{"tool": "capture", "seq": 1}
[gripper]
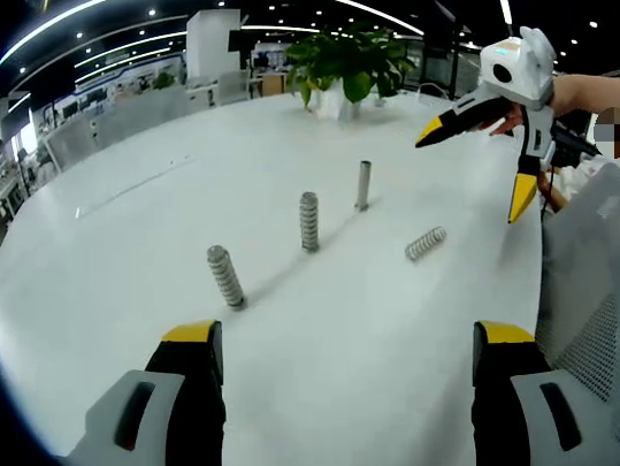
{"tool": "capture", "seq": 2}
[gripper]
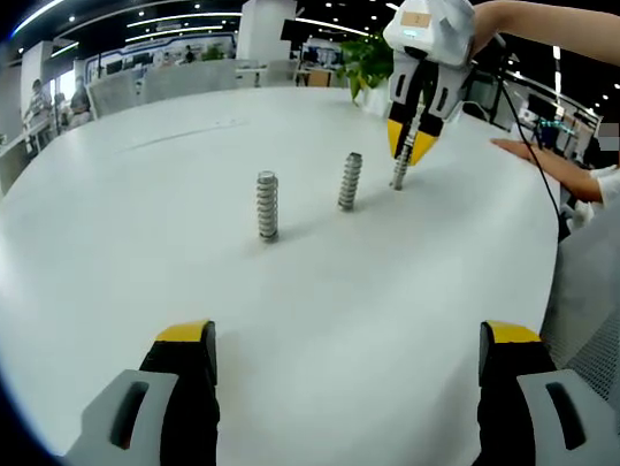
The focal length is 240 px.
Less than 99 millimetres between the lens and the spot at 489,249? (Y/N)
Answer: N
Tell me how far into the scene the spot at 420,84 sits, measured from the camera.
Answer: I'd say 215 millimetres.
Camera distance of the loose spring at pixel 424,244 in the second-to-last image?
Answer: Depth: 219 millimetres.
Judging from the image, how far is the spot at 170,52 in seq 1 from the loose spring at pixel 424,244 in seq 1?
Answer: Best guess: 6170 millimetres.
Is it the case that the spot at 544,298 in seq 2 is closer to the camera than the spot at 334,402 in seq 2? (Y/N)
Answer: N
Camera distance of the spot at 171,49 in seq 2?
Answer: It's roughly 3665 millimetres from the lens.
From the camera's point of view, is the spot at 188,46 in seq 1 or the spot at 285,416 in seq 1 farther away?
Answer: The spot at 188,46 in seq 1 sits farther back.
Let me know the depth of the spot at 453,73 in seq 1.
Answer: Close to 1340 millimetres.
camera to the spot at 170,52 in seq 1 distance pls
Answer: 3599 millimetres or so.
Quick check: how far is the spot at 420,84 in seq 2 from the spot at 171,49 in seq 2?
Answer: 6230 millimetres
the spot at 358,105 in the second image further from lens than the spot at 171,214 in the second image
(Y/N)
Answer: Y
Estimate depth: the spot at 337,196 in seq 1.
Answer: 313 millimetres from the camera.
